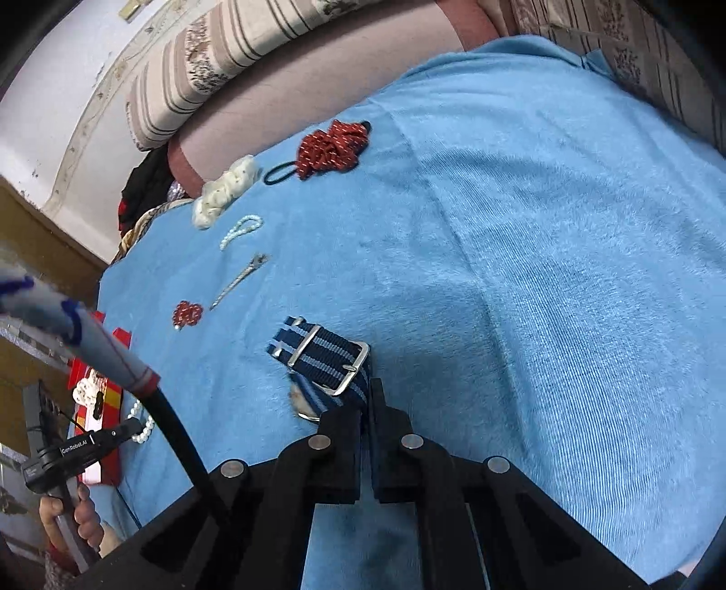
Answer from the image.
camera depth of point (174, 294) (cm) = 33.0
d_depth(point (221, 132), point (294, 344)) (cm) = 32.3
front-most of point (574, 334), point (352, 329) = point (574, 334)
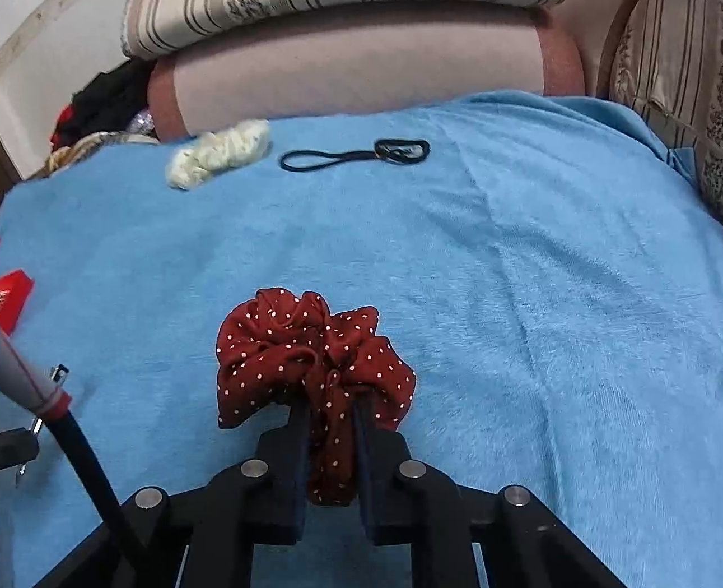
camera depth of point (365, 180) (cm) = 30.4
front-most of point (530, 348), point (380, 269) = point (530, 348)
